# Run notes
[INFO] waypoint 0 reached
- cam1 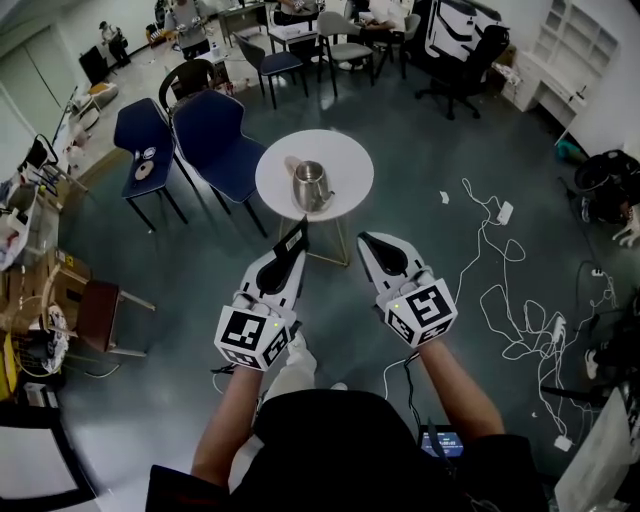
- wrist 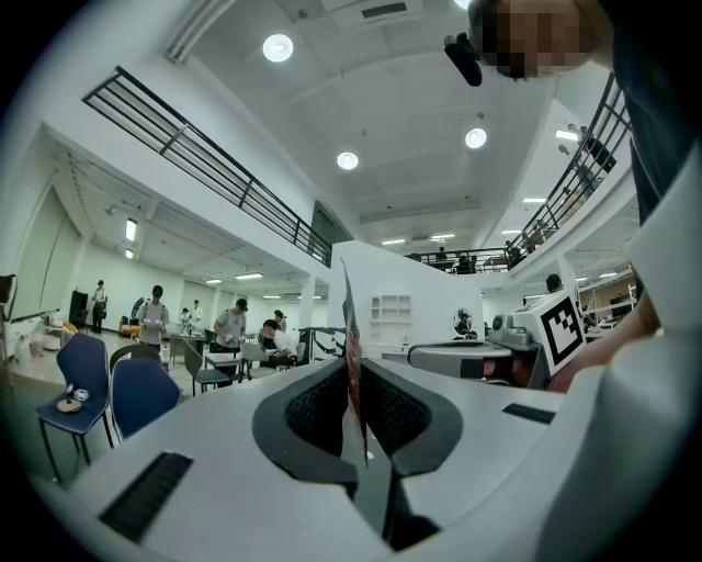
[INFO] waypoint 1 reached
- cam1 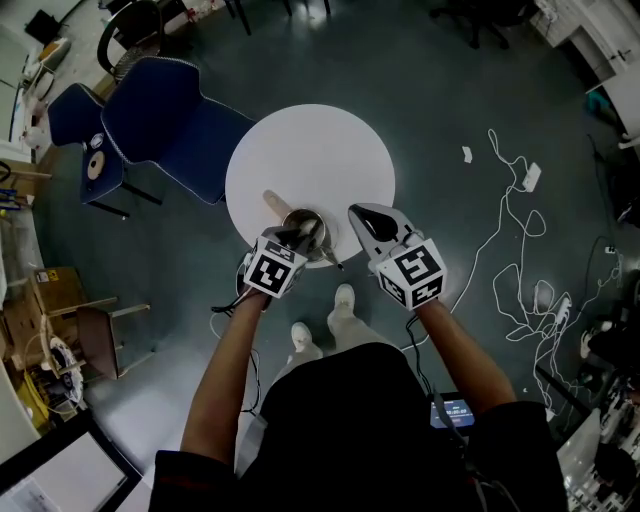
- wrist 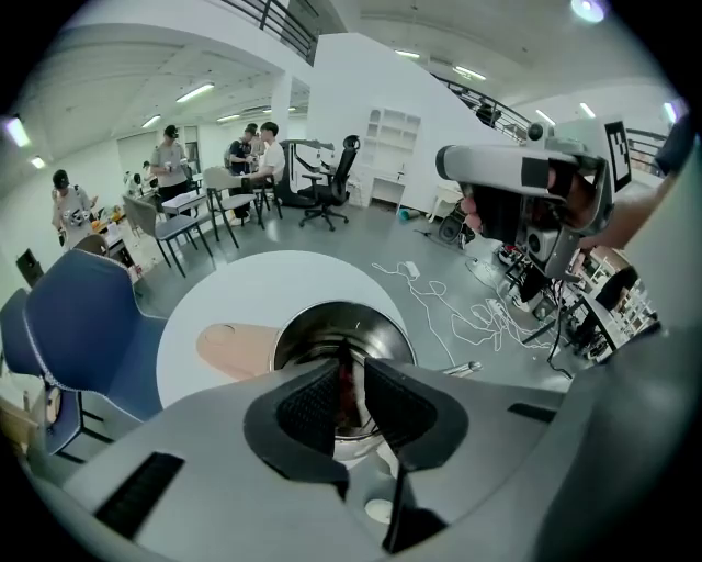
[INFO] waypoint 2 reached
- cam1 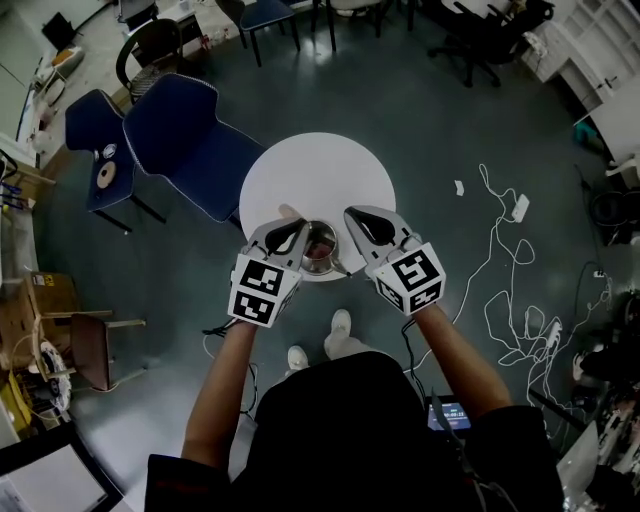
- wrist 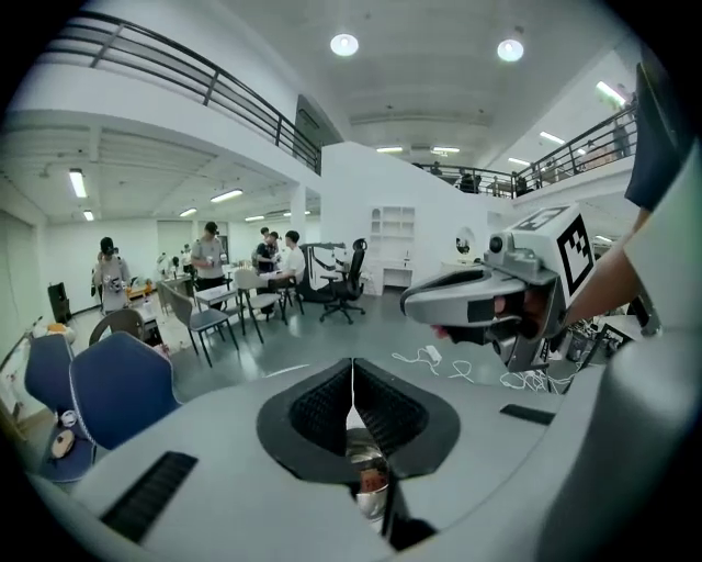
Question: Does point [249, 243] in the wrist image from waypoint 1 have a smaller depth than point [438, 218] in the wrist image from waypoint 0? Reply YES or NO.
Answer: YES

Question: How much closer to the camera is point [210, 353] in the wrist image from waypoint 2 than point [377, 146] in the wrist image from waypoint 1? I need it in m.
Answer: 1.39 m

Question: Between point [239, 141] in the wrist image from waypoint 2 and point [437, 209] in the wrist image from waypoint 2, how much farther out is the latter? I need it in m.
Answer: 1.75 m

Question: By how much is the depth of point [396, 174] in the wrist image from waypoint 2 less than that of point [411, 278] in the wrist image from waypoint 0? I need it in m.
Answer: 0.71 m

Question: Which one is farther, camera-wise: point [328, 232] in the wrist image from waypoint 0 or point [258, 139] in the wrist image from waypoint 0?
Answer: Point [328, 232] in the wrist image from waypoint 0

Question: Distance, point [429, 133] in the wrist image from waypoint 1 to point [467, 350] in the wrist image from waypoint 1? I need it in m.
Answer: 3.86 m

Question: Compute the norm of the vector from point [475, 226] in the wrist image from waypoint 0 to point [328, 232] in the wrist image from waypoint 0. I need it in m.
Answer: 7.82 m

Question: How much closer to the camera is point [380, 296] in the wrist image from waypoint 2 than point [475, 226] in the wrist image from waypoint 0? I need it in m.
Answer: 3.77 m

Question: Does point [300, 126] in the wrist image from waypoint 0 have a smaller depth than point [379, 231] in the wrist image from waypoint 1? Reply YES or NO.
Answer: NO

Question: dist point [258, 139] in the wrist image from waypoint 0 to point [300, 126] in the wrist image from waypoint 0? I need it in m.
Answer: 1.44 m

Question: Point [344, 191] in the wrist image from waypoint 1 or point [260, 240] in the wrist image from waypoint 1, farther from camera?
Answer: Point [344, 191] in the wrist image from waypoint 1

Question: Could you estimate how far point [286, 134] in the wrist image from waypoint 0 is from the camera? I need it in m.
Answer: 3.40 m

